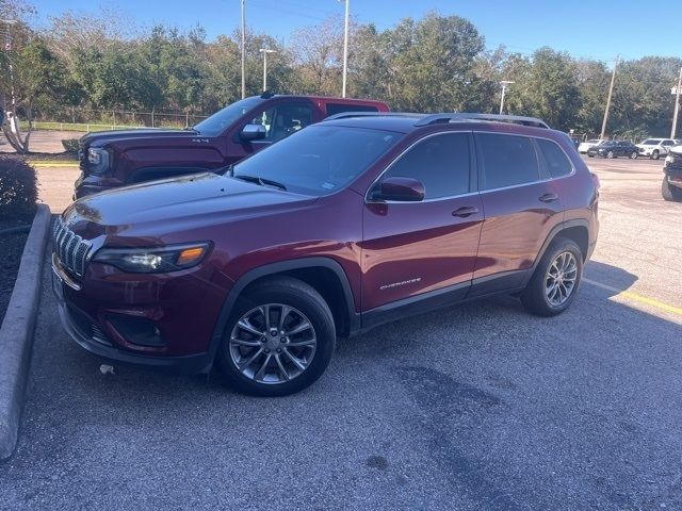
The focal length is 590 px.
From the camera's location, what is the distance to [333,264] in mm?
3723

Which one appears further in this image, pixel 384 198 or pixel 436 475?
pixel 384 198

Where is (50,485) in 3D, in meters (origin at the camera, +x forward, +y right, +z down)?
(2.78, -1.38, 1.09)

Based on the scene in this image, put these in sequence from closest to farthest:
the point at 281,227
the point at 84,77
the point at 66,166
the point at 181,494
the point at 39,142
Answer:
the point at 181,494 → the point at 281,227 → the point at 66,166 → the point at 39,142 → the point at 84,77

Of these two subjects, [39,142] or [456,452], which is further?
[39,142]

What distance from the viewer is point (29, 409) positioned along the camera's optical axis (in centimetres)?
340

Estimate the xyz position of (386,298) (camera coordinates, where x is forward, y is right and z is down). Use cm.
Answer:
(409, 32, 30)

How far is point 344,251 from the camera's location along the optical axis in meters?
3.76

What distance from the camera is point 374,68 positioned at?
5512 cm

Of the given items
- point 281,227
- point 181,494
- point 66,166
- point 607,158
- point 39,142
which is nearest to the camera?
point 181,494

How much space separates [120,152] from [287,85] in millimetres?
45935

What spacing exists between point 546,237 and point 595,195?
3.22 feet

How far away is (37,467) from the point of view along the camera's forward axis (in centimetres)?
290

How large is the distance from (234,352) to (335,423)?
0.74 meters

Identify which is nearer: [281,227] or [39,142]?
[281,227]

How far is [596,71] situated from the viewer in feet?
229

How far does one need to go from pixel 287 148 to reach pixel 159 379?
2.14 meters

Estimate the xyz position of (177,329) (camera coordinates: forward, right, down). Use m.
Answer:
(3.26, -0.91, 0.41)

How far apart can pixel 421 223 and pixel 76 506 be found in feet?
8.92

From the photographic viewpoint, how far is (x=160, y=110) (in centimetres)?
4044

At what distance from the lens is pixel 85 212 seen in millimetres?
3703

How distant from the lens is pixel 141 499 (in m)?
2.73

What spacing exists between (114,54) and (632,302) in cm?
3819
